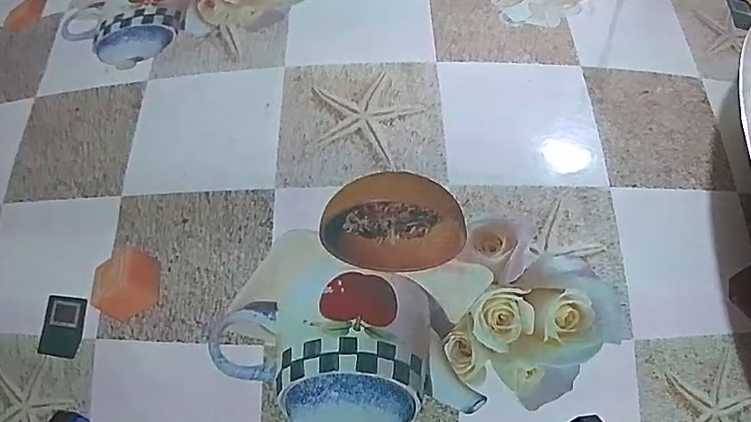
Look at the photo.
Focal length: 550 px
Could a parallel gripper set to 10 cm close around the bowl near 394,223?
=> yep
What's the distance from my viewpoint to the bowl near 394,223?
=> 20.4 cm
